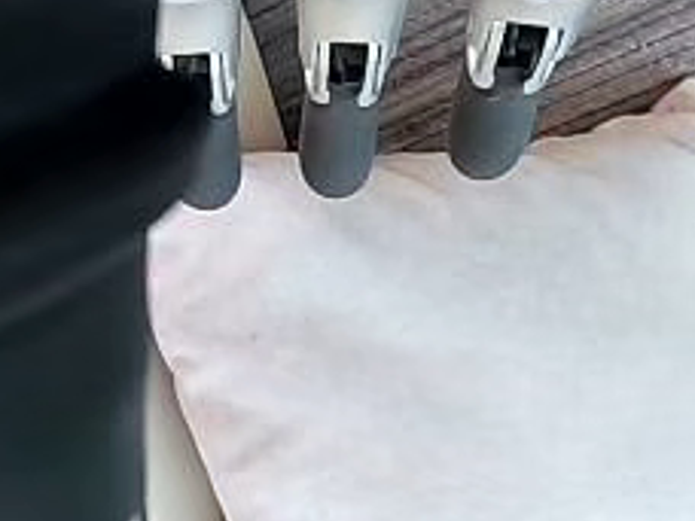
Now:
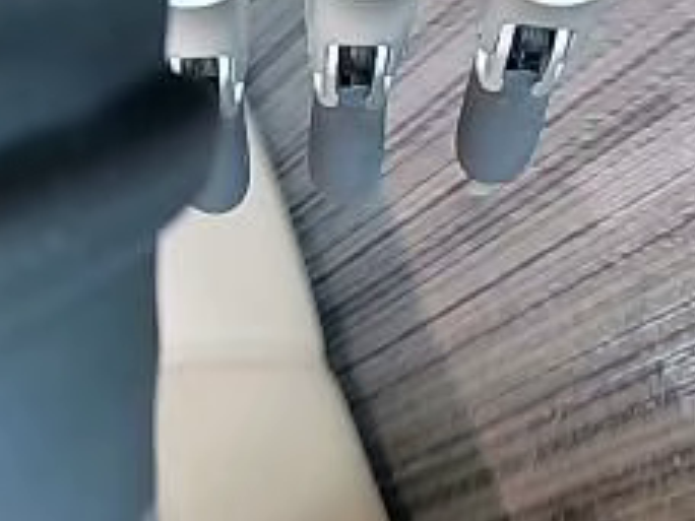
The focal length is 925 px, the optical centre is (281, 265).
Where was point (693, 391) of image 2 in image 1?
hidden
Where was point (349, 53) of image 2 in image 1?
on the gripper
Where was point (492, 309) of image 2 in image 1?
out of view
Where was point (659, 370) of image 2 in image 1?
out of view
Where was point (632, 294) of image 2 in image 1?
out of view
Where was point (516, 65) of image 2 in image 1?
on the gripper
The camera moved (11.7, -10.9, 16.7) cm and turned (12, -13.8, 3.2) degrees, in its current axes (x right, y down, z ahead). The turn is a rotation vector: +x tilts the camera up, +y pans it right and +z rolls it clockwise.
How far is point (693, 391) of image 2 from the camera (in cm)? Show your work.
Match in image 1: hidden, so can't triangulate
Depth ~ 39.8 cm
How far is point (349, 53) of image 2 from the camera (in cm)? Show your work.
Match in image 1: it moves with the camera, so can't triangulate
Depth ~ 17.2 cm
